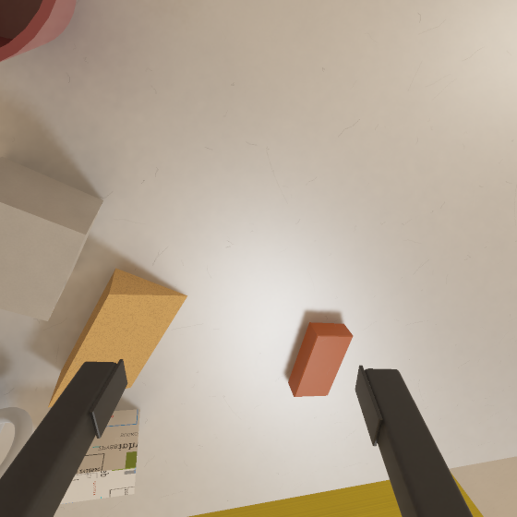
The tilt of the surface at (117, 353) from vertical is 59 degrees.
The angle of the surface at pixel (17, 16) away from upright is 90 degrees.
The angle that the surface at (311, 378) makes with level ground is 0 degrees.
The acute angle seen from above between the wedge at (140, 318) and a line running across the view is 56 degrees.
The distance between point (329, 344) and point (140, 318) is 15.9 cm.
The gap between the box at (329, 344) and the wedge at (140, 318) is 11.3 cm.
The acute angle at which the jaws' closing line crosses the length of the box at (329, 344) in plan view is 77 degrees.
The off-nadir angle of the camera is 31 degrees.
